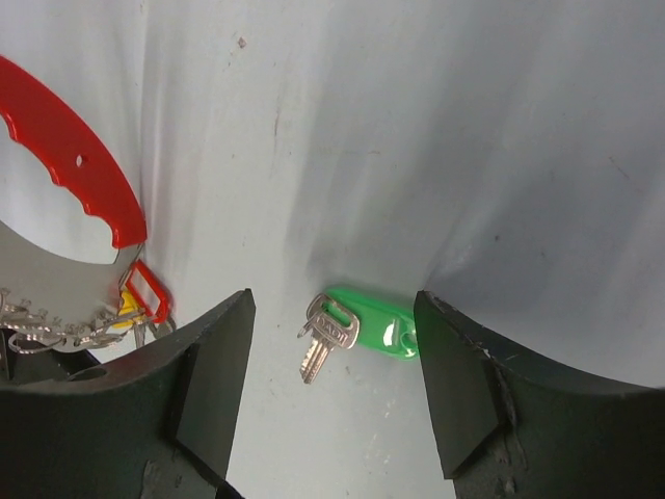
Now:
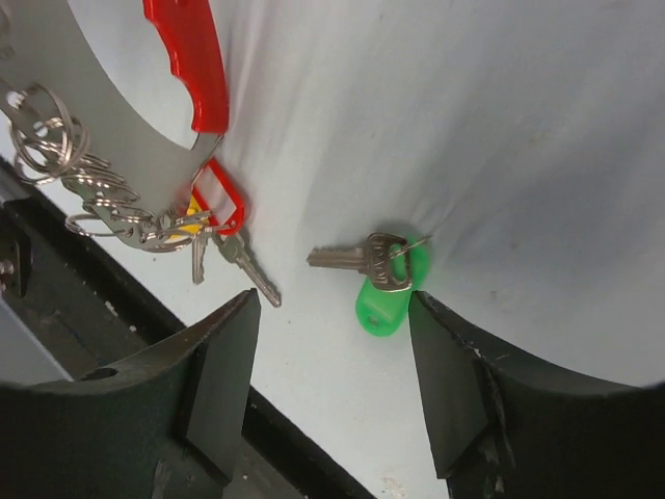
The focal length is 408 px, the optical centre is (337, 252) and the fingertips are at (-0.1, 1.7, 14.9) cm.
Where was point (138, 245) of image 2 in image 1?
[74, 349]
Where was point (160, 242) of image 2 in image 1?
[96, 341]
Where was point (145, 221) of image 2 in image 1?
[77, 330]
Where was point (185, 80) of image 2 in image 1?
[101, 216]
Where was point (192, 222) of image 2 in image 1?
[124, 320]
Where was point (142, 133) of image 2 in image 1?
[62, 268]
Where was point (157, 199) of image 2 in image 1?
[87, 308]
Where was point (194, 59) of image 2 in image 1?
[106, 199]
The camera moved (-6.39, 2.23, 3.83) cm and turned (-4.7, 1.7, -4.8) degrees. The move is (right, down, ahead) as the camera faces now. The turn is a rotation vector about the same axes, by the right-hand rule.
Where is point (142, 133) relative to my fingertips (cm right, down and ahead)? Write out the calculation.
In image 1: (62, 268)
Lens distortion: small
Without the rotation = (62, 268) rotated by (4.7, -1.7, 4.8) degrees = (44, 210)
Shift in x = 44 - 142 = -98 px
Pixels from centre = 44 - 337 = -293 px
Depth = (focal length · move right - pixels from centre · move ahead) / shift = (408 · (-6.39) - (-293) · 3.83) / (-98) = (-2607.12 - (-1122.19)) / (-98) = -1484.93 / (-98) = 15.2 cm
Right of the camera = (x - centre x) · depth / focal length = (142 - 337) · 15.2 / 408 = -7.3 cm
Down from the camera = (y - centre y) · depth / focal length = (133 - 252) · 15.2 / 408 = -4.4 cm
From the fingertips = (right, down, depth) - fingertips = (-7.3, -4.4, 15.2) - (-0.1, 1.7, 14.9) = (-7.2, -6.1, 0.3) cm
Would closing now pinch that exact spot? no
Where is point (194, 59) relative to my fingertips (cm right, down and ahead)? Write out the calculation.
In image 1: (106, 199)
Lens distortion: small
Without the rotation = (106, 199) rotated by (4.7, -1.7, 4.8) degrees = (93, 143)
Shift in x = 93 - 194 = -101 px
Pixels from centre = 93 - 337 = -244 px
Depth = (focal length · move right - pixels from centre · move ahead) / shift = (408 · (-6.39) - (-244) · 3.83) / (-101) = (-2607.12 - (-934.52)) / (-101) = -1672.6 / (-101) = 16.6 cm
Right of the camera = (x - centre x) · depth / focal length = (194 - 337) · 16.6 / 408 = -5.8 cm
Down from the camera = (y - centre y) · depth / focal length = (59 - 252) · 16.6 / 408 = -7.9 cm
From the fingertips = (right, down, depth) - fingertips = (-5.8, -7.9, 16.6) - (-0.1, 1.7, 14.9) = (-5.7, -9.6, 1.7) cm
Would closing now pinch that exact spot? no
